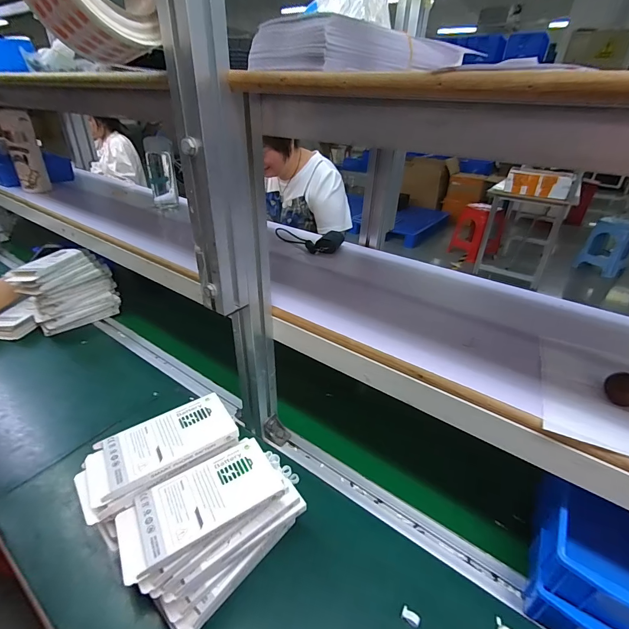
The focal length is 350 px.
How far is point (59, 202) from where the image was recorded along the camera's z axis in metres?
1.069

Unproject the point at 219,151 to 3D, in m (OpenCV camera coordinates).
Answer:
(-0.089, -0.155, 0.329)

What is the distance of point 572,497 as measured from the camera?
453 millimetres

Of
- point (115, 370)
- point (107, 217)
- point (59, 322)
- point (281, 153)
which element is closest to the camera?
point (115, 370)

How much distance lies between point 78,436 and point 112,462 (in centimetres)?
24.5

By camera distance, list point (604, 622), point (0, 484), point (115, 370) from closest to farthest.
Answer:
point (604, 622) < point (0, 484) < point (115, 370)

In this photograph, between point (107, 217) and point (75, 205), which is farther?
point (107, 217)

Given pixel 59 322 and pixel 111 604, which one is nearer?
pixel 111 604

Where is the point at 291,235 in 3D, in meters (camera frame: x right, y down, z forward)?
(-0.044, -0.160, 0.691)

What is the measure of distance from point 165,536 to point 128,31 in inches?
17.58

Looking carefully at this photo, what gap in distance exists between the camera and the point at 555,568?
1.116 ft

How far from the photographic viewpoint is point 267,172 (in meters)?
1.120

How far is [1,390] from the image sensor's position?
635 mm

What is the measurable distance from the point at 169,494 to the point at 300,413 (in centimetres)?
33.2

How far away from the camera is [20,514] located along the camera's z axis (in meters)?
0.455

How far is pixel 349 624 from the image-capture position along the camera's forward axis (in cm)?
36.9

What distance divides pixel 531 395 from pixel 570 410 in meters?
0.034

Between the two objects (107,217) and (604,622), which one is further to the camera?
(107,217)

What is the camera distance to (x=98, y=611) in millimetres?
369

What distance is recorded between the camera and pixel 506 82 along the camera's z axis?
0.657 ft

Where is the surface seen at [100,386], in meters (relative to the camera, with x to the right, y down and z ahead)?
(-0.393, 0.132, 0.650)

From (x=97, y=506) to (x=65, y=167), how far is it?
107.1 cm

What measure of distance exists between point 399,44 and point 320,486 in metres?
0.530
